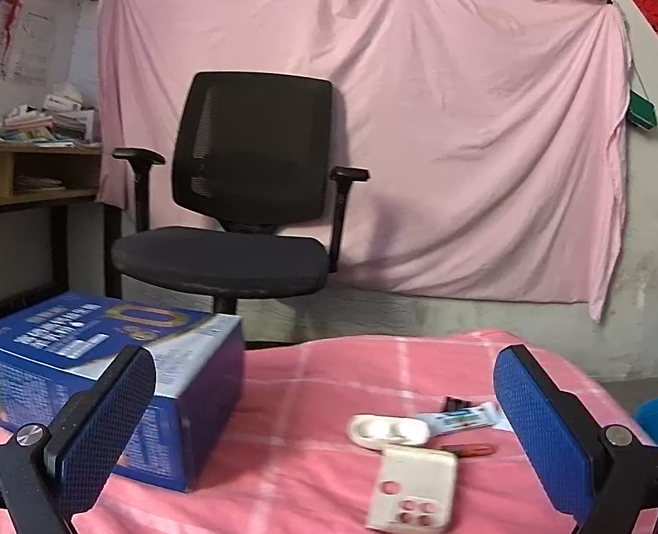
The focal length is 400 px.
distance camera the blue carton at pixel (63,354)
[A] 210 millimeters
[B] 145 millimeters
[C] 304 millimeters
[A] 210 millimeters
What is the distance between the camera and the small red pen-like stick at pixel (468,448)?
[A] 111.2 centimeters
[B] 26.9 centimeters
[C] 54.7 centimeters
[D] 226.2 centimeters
[B] 26.9 centimeters
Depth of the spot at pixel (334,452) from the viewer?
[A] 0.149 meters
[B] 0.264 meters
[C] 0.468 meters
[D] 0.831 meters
[B] 0.264 meters
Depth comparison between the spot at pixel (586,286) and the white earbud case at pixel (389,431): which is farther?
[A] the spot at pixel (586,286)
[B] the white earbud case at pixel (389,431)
[A] the spot at pixel (586,286)
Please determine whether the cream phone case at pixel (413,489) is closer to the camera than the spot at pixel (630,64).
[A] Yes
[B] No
[A] Yes
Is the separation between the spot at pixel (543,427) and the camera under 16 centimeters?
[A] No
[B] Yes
[B] Yes
